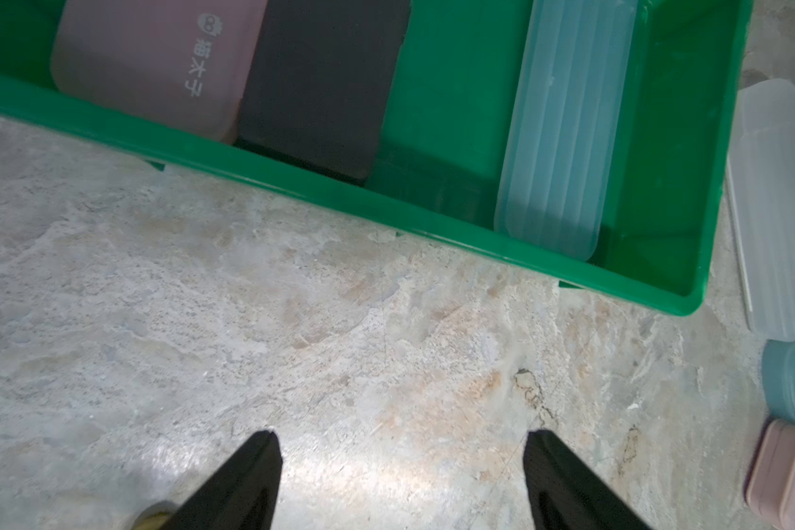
In my own camera frame, to point at the green storage box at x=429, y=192 I have to go up.
Relative to the gripper's fingertips, the frosted pink case at x=157, y=38 is positioned 0.112 metres to the left, 0.108 metres up and 0.110 metres forward.
The off-center distance of the green storage box from the gripper centerline is 0.016 metres to the right.
The forward offset of the green storage box from the gripper's fingertips along the gripper's axis is 0.140 metres.
